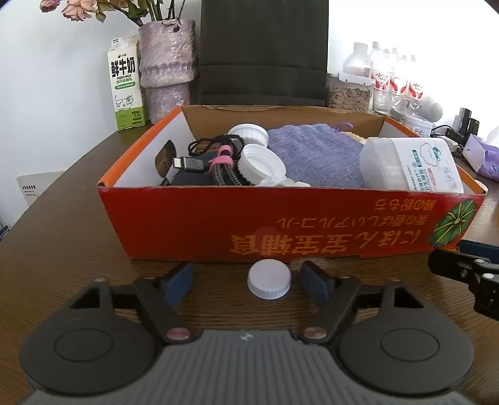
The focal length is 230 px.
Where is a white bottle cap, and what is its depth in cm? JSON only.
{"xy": [270, 282], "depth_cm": 14.9}
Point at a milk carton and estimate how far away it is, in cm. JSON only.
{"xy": [126, 84], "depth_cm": 42.6}
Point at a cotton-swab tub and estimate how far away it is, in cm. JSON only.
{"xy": [415, 165], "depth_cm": 14.2}
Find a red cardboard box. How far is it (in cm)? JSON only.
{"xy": [281, 231], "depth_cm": 14.7}
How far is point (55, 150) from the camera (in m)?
0.617
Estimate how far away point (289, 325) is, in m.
0.132
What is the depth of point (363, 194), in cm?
12.8
